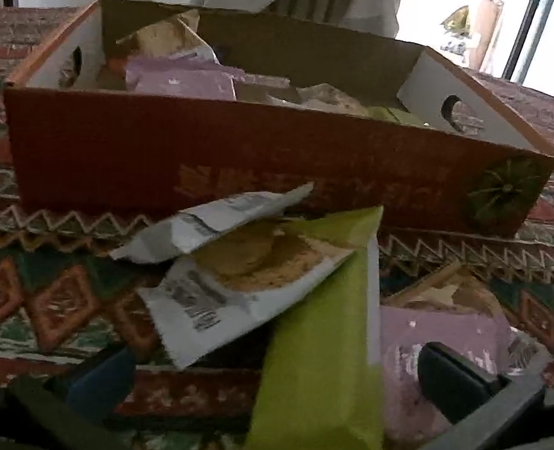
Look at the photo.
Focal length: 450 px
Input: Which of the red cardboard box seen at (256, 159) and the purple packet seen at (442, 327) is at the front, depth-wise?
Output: In the depth comparison of the red cardboard box seen at (256, 159) and the purple packet seen at (442, 327), the closer one is the purple packet.
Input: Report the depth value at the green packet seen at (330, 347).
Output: From the viewpoint of this photo, the green packet seen at (330, 347) is 14.2 cm away.
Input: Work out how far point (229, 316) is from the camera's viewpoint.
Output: The z-distance from the camera to point (229, 316) is 15.9 cm.
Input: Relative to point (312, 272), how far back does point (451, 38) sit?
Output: The camera's distance to point (451, 38) is greater than its distance to point (312, 272) by 338.3 cm.
